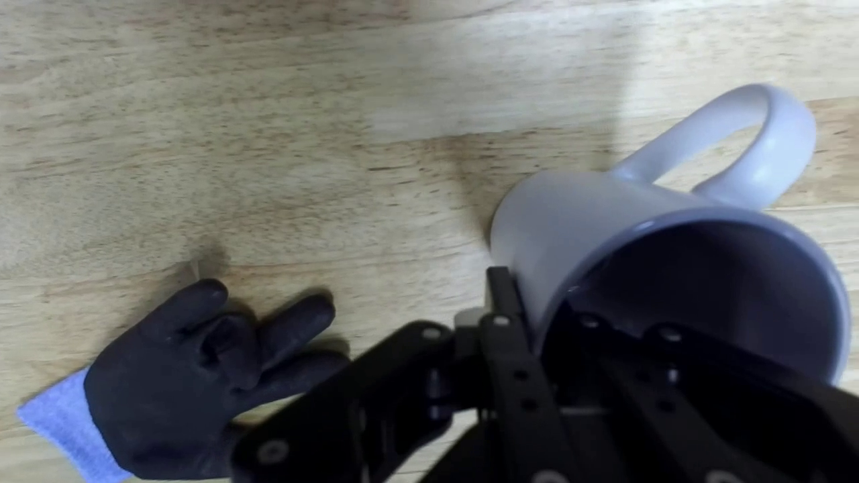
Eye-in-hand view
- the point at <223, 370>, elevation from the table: 1.7 centimetres
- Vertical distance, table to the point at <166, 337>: 2.0 centimetres
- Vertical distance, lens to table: 23.9 centimetres
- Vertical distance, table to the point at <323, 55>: 0.0 centimetres
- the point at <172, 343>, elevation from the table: 2.0 centimetres
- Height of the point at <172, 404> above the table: 1.8 centimetres
